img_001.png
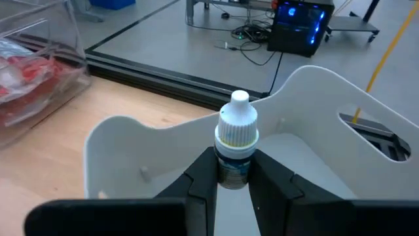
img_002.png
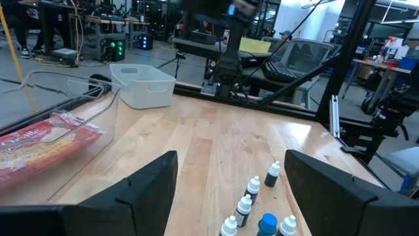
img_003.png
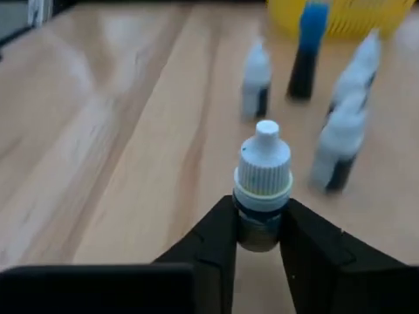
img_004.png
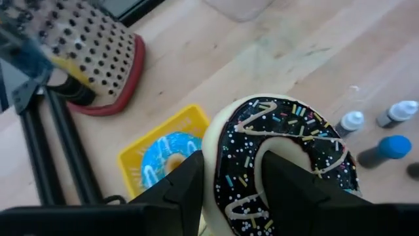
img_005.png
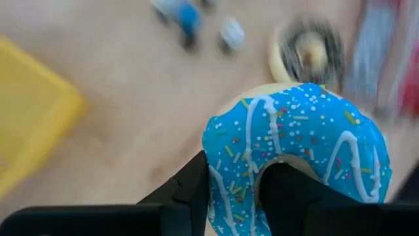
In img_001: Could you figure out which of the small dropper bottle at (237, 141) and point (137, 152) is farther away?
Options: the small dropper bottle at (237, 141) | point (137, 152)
point (137, 152)
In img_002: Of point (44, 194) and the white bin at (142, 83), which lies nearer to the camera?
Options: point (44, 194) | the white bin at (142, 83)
point (44, 194)
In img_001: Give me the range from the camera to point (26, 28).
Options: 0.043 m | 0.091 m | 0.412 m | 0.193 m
0.193 m
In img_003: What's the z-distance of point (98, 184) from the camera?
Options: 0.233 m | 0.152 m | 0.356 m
0.152 m
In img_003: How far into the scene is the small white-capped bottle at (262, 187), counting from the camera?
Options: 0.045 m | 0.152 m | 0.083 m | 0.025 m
0.083 m
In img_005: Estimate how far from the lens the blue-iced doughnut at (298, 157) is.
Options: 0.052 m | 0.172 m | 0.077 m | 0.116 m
0.077 m
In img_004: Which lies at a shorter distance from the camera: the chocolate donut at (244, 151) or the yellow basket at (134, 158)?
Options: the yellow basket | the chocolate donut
the chocolate donut
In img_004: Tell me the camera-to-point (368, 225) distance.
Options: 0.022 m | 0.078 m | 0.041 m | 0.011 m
0.041 m
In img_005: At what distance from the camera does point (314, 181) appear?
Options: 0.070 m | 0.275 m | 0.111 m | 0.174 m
0.070 m
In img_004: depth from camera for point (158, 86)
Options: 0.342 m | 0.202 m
0.342 m
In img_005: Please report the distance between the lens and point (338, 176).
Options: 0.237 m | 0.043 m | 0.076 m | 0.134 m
0.076 m
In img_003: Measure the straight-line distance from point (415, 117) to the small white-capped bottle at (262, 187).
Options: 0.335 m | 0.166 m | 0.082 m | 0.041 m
0.166 m
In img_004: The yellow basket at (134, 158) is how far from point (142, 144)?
0.022 m
